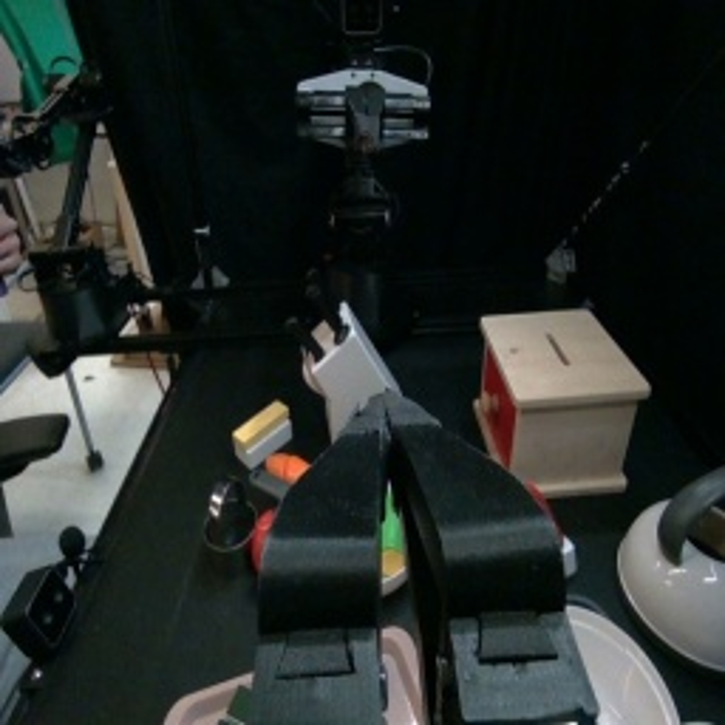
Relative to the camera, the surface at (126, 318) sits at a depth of 88 cm.
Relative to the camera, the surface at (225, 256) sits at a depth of 98 cm.
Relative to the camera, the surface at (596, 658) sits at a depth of 38 cm.
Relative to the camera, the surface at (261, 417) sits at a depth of 59 cm.
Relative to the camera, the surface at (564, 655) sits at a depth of 7 cm.
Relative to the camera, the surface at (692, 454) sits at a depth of 60 cm.
